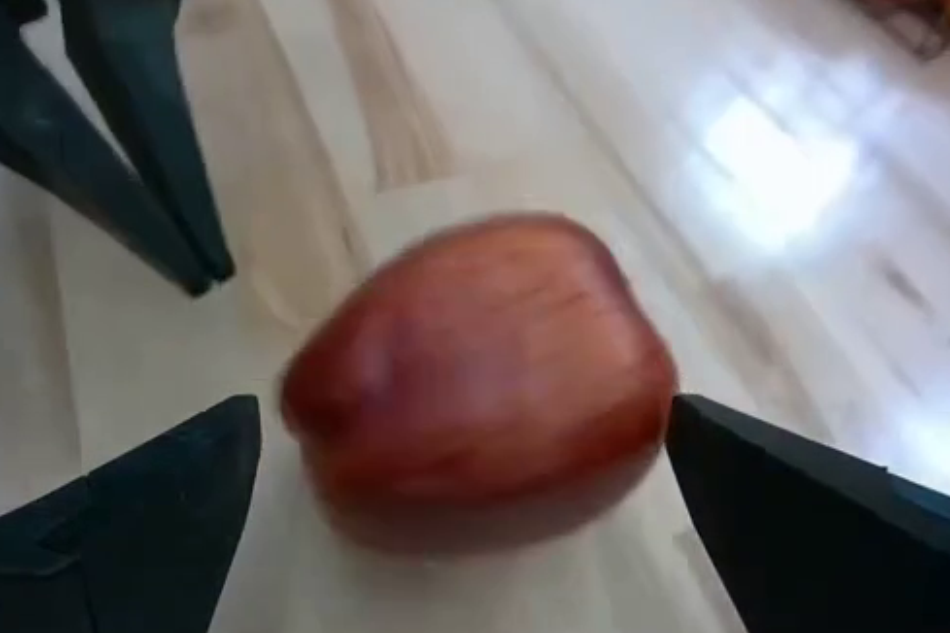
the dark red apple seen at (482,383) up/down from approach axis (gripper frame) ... 1.0 centimeters up.
